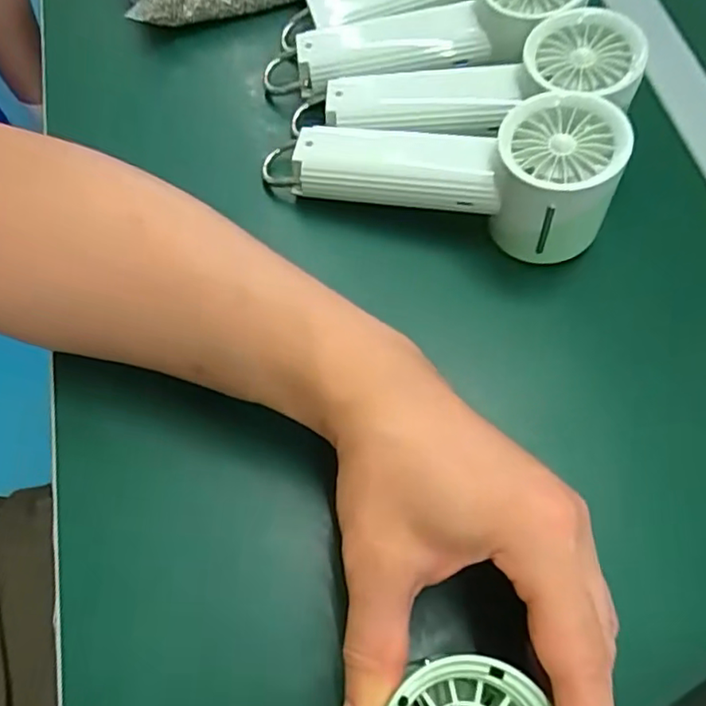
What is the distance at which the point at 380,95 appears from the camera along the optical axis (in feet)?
1.216

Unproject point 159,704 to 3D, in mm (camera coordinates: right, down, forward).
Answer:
(-83, 152, 235)

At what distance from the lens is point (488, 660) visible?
0.189 m

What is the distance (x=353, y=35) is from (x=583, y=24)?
0.136 metres

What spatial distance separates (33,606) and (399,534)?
12.23 inches

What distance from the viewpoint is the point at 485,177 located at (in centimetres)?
32.1

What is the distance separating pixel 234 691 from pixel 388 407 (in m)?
0.143

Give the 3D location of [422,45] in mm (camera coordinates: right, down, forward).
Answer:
(42, -184, 385)

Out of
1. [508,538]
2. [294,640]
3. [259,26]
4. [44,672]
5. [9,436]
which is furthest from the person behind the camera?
[9,436]

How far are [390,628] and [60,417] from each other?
0.678 feet

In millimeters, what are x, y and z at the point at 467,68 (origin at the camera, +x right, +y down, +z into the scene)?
(67, -164, 371)

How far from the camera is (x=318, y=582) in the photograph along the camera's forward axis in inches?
10.19

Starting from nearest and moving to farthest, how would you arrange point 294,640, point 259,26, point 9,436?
point 294,640
point 259,26
point 9,436

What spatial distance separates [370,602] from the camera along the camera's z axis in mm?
193

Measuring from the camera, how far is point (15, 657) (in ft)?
1.155

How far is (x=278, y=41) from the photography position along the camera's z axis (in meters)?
0.432

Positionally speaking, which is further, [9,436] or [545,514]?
[9,436]

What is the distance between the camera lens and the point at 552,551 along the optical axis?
18.1 cm

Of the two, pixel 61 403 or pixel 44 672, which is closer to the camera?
pixel 61 403

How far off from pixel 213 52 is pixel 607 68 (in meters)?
0.264

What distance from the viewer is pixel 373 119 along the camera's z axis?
35.9 centimetres

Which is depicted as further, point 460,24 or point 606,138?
point 460,24
